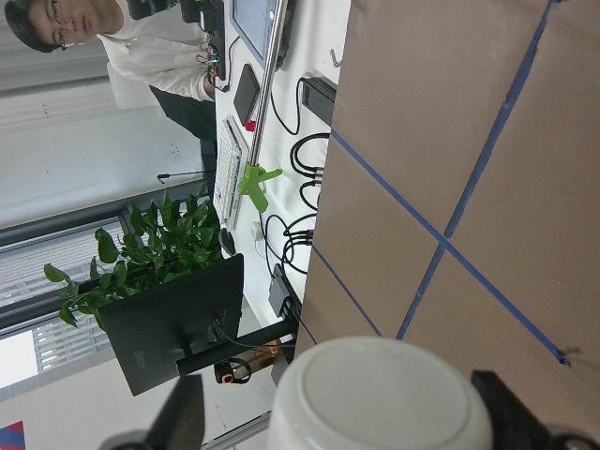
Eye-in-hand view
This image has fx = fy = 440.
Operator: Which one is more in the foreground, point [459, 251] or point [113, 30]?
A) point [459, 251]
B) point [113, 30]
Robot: A)
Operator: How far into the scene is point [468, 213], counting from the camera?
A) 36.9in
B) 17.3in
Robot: B)
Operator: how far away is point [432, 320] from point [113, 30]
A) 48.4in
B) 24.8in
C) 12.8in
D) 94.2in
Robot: A)
